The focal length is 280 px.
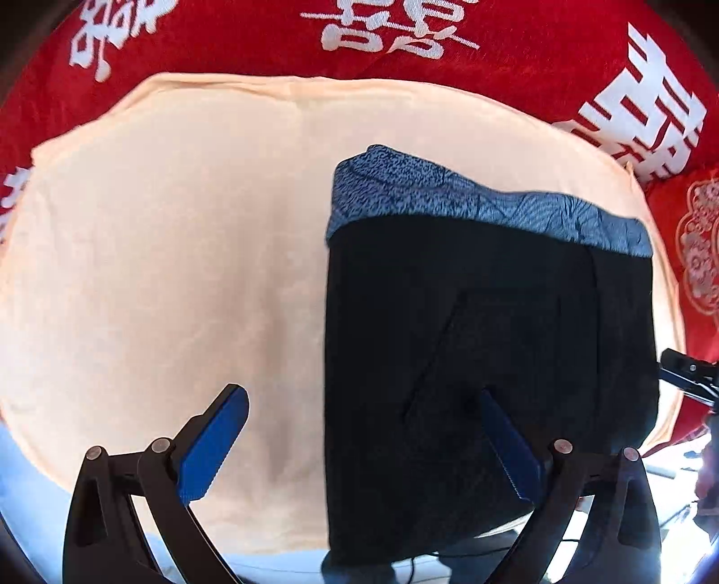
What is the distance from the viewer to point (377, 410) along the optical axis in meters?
0.109

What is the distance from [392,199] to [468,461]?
0.125 m

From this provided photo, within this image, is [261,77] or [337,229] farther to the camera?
[261,77]

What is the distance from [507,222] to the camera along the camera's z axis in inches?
4.87

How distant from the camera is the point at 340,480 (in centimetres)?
11.0

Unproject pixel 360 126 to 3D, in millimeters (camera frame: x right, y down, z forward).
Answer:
(-1, -176, 238)

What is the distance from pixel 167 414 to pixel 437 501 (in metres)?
0.205

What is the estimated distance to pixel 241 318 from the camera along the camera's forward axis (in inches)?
7.57

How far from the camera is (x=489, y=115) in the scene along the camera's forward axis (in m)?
0.257

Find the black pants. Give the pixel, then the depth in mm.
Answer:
[485, 359], 115 mm

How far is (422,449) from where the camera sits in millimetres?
106

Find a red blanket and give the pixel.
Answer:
(404, 40)

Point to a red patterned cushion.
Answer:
(696, 251)

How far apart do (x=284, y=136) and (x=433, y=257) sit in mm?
206

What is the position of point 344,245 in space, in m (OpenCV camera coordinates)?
(-0.007, -0.024, 0.119)

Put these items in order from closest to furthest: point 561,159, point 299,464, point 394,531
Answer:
point 394,531, point 299,464, point 561,159

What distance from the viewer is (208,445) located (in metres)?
0.075

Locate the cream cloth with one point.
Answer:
[179, 251]

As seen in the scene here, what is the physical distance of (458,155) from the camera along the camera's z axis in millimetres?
241

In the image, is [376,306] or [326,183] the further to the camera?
[326,183]

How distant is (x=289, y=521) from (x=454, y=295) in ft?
0.734
